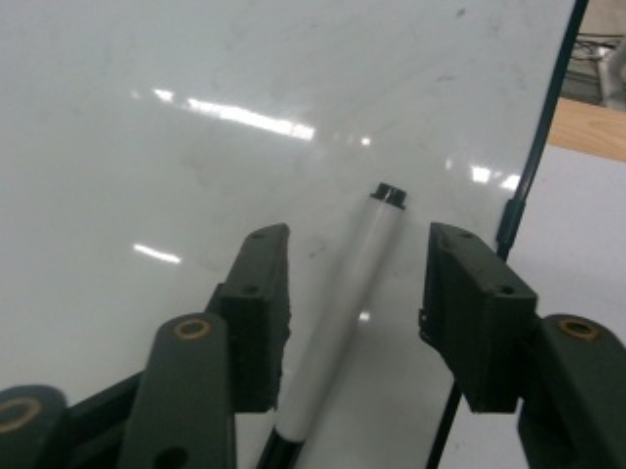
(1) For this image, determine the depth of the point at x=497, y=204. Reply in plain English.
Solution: Maybe 0.115 metres.
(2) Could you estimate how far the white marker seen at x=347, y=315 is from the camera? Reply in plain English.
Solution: Approximately 0.123 metres.
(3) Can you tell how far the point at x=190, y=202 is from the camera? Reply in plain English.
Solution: That's 0.128 metres.
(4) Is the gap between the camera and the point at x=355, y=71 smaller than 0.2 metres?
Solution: yep
